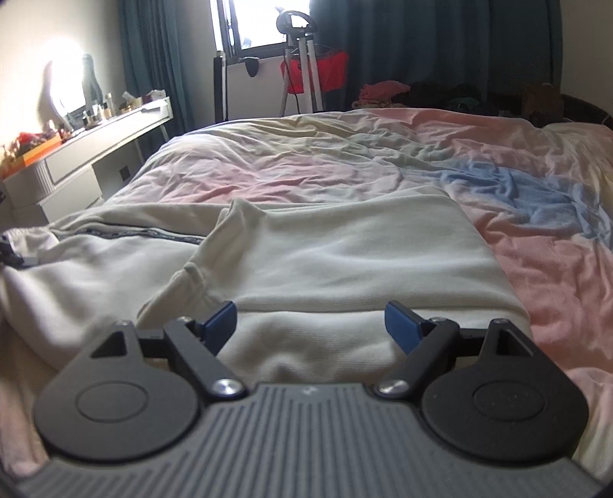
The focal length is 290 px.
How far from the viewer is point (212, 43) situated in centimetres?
155.2

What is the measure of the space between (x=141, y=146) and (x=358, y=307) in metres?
2.21

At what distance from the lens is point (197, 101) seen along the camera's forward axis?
5.853 ft

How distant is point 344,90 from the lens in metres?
1.54

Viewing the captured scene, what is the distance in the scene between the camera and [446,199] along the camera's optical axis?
0.28 metres

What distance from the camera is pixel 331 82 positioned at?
1277 millimetres

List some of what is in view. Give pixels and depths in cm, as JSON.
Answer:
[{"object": "dark lettered tape strip", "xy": [153, 233], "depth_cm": 32.7}]

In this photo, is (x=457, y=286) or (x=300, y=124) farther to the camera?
(x=300, y=124)

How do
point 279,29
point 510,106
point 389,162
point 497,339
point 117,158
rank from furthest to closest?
point 117,158
point 510,106
point 279,29
point 389,162
point 497,339

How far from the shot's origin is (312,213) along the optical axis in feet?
1.00

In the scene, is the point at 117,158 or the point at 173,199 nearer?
the point at 173,199

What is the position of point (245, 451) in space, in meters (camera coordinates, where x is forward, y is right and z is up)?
(0.039, -0.012, -0.037)

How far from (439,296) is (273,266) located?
0.14m

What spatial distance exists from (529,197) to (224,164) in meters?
0.58

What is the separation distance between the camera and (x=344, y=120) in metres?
0.71

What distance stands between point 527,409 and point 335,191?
40.2 cm

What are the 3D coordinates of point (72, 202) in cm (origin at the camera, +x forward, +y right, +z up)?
(93.6, -107.7, 16.4)

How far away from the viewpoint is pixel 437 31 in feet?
4.21
